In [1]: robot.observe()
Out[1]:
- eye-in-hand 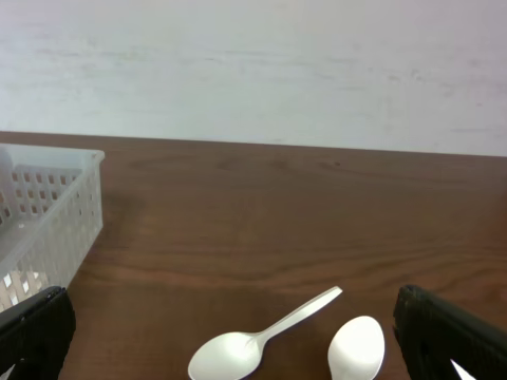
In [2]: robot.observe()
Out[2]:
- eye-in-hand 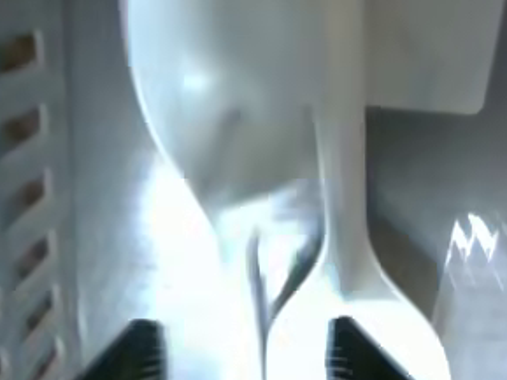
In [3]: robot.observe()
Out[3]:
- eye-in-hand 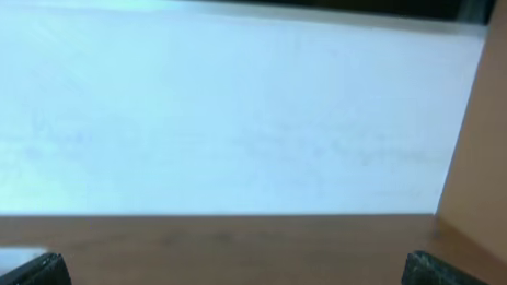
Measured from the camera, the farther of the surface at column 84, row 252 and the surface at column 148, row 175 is the surface at column 148, row 175.
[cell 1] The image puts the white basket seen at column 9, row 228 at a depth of 359 mm.
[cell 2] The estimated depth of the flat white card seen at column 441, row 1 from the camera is 98 mm.
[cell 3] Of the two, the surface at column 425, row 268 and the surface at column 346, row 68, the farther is the surface at column 346, row 68.
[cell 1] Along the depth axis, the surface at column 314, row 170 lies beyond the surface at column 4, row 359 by 491 mm.
